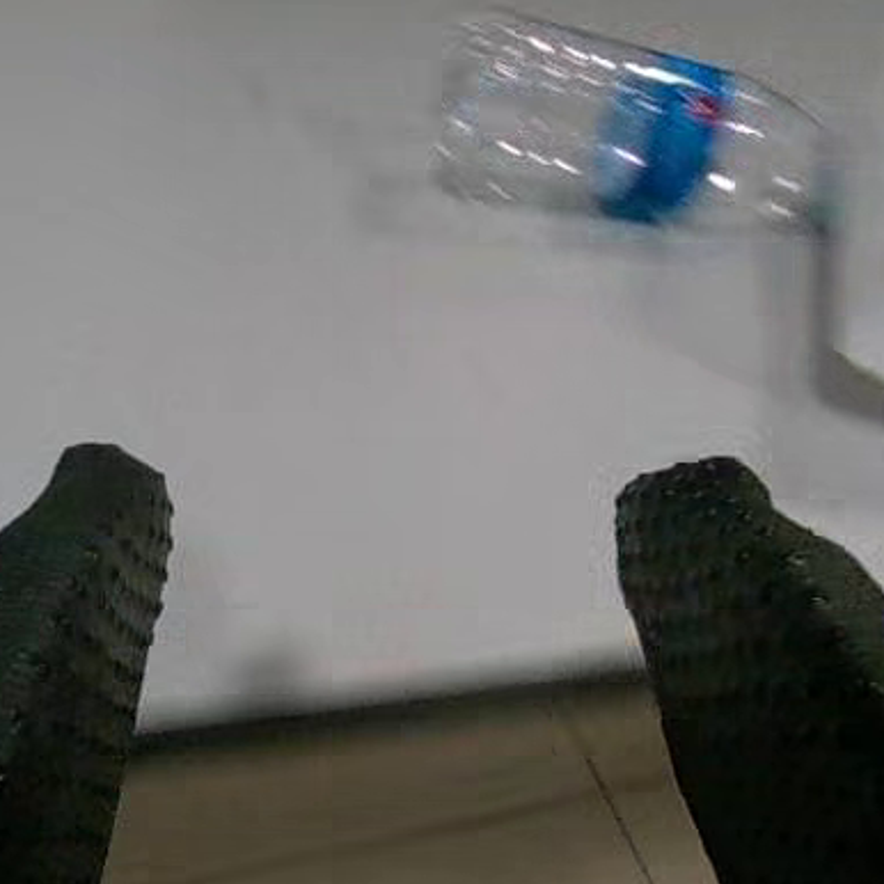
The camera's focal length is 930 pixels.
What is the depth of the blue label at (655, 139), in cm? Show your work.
Actual span ≈ 5.2 cm
Edges: (631, 219), (682, 57)
Span in pixels = sqrt((682 - 631)^2 + (219 - 57)^2) = 170 px
Depth = focal length * actual span / span in pixels = 930 * 5.2 / 170 = 28.4 cm
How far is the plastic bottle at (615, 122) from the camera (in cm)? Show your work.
Actual span ≈ 12.9 cm
Edges: (443, 99), (824, 151)
Span in pixels = sqrt((824 - 443)^2 + (151 - 99)^2) = 385 px
Depth = focal length * actual span / span in pixels = 930 * 12.9 / 385 = 31.2 cm
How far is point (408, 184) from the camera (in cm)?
32.3
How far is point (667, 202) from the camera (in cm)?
30.6
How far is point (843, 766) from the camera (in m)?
0.063
